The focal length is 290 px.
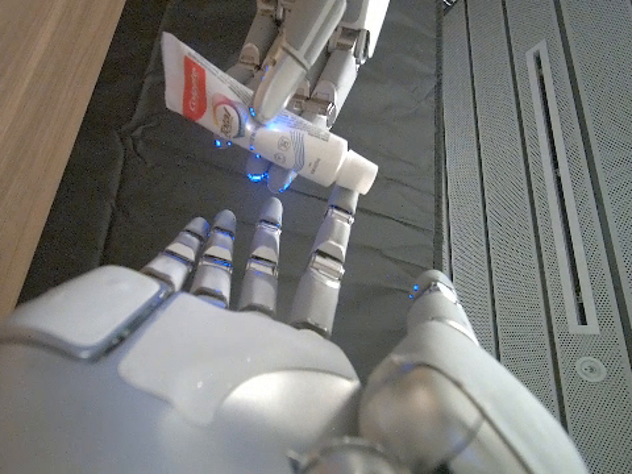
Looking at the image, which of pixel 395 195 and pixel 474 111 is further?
pixel 474 111

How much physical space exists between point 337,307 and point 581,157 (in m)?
1.30

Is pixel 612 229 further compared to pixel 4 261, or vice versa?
pixel 612 229

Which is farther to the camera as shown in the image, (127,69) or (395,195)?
(395,195)

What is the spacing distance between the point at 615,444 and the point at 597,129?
1.05 m

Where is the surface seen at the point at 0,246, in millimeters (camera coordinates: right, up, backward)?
(-367, -10, -299)

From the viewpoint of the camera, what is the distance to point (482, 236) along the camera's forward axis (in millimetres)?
1488

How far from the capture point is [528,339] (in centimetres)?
123.5

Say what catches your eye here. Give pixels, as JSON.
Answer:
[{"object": "white toothpaste tube", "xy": [300, 149]}, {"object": "white cap", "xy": [356, 173]}]

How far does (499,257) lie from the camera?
4.622 feet

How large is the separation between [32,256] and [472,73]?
2.16m

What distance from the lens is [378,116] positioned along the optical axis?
82.9cm

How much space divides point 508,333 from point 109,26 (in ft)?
5.12

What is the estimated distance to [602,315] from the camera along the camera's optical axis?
1119mm

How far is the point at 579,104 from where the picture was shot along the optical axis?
4.585ft

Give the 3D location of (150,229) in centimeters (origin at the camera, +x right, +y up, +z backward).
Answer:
(-28.7, 1.2, -47.6)

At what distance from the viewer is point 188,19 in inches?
23.44

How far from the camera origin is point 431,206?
0.86 m
